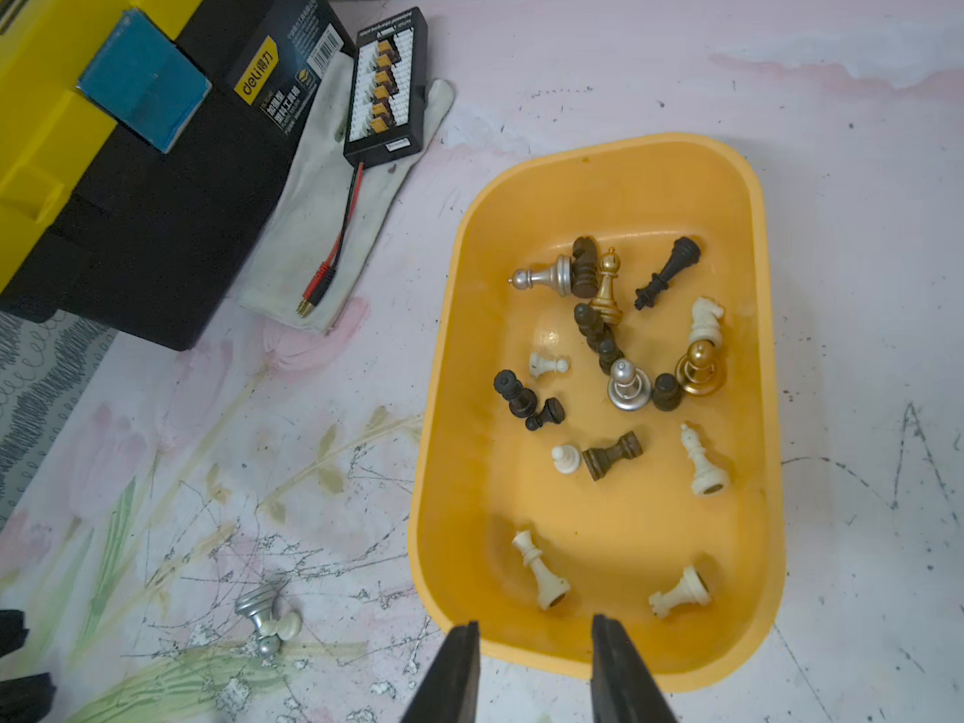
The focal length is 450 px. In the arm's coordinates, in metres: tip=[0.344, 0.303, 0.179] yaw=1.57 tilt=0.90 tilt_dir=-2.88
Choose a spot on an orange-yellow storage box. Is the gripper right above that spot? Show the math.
Orange-yellow storage box: at (624, 196)
Spot straight below the gripper: (624, 613)
Gap right in the picture ≈ 0.022 m
Gap up in the picture ≈ 0.217 m
Picture right, in the arm's axes = (cos(yaw), sin(yaw)) = (cos(1.57), sin(1.57)) = (0.001, 1.000)
Picture up, in the arm's axes = (-sin(yaw), cos(yaw)) = (-1.000, 0.001)
Move = gap right × picture right + gap up × picture up = 0.022 × (0.001, 1.000) + 0.217 × (-1.000, 0.001) = (-0.217, 0.022) m
Goal = tip + move = (0.344, 0.303) + (-0.217, 0.022) = (0.127, 0.325) m
Distance to move = √((-0.217)² + 0.022²) = 0.218 m
Lined up (within 0.02 m)? 0.218 ≥ 0.02, so no
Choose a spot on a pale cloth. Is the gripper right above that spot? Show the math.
Pale cloth: at (330, 224)
Spot straight below the gripper: (624, 613)
Gap right in the picture ≈ -0.229 m
Gap up in the picture ≈ 0.283 m
Picture right, in the arm's axes = (cos(yaw), sin(yaw)) = (cos(1.57), sin(1.57)) = (0.001, 1.000)
Picture up, in the arm's axes = (-sin(yaw), cos(yaw)) = (-1.000, 0.001)
Move = gap right × picture right + gap up × picture up = -0.229 × (0.001, 1.000) + 0.283 × (-1.000, 0.001) = (-0.283, -0.229) m
Goal = tip + move = (0.344, 0.303) + (-0.283, -0.229) = (0.061, 0.074) m
Distance to move = √((-0.283)² + (-0.229)²) = 0.364 m
Lined up (within 0.02 m)? 0.364 ≥ 0.02, so no
